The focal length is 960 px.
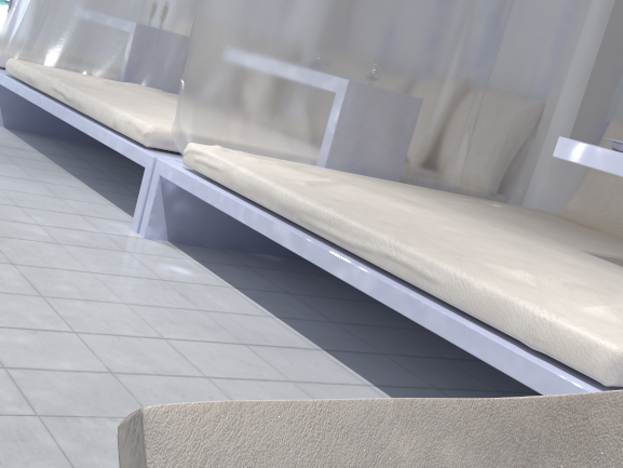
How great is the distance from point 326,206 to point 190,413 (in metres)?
1.96

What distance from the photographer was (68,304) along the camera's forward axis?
252 cm

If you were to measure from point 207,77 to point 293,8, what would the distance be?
0.43m

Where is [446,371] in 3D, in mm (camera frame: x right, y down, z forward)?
(402, 412, 2919)

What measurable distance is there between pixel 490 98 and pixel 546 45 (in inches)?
14.4

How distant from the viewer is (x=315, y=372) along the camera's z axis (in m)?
2.55

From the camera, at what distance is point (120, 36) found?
5627 millimetres

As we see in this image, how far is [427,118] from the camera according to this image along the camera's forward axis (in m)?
4.26

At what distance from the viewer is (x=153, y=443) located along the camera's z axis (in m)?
0.76

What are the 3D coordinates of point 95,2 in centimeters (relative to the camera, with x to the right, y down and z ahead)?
(-125, -134, 549)

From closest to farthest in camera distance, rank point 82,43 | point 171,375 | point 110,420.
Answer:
point 110,420
point 171,375
point 82,43

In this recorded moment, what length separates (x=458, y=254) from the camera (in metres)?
2.51

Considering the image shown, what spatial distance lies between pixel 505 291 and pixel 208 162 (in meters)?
1.39

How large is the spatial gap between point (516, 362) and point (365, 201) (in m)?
1.10

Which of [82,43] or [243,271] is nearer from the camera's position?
[243,271]

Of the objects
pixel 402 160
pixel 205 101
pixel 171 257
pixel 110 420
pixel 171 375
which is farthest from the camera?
pixel 402 160

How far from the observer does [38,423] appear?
176cm

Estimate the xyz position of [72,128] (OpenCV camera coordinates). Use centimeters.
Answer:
(-141, -63, 558)

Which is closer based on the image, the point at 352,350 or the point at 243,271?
the point at 352,350

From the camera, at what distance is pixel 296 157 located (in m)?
3.90

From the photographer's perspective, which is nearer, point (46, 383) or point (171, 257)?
point (46, 383)

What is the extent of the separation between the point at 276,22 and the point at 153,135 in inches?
25.0

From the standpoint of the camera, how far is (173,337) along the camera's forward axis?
2.49m
